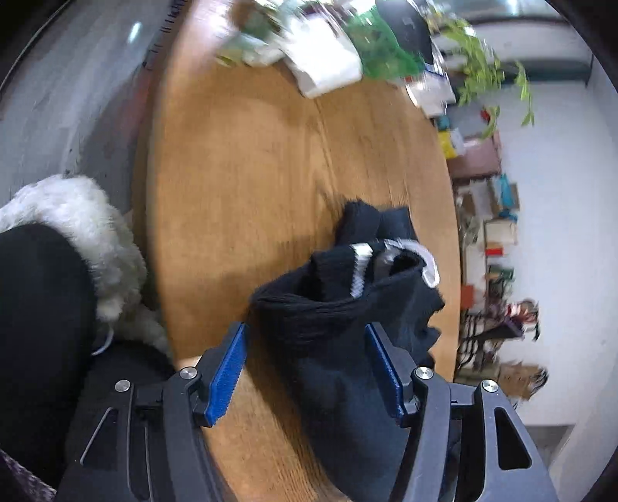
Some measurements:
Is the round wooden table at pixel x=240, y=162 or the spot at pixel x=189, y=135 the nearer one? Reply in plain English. Should be the spot at pixel x=189, y=135.
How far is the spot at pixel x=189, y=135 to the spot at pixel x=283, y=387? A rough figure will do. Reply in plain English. It comes to 17 centimeters.
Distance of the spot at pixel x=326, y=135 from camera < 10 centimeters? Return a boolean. false
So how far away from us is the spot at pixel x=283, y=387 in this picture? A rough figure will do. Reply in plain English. Approximately 15 centimeters.
